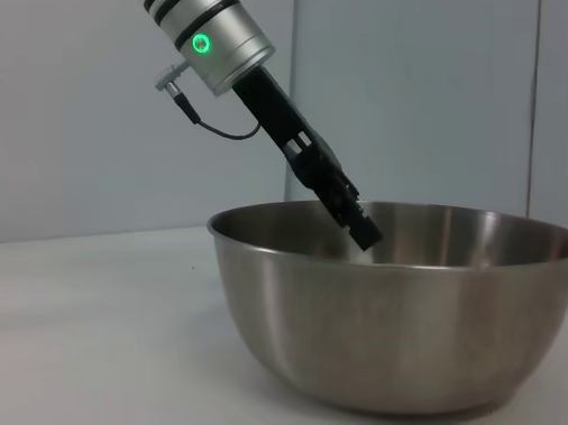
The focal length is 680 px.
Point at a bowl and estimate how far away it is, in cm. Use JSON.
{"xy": [433, 321], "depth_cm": 33.8}
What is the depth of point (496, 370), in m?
0.358
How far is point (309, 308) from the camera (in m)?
0.352
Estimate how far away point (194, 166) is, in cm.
90.5
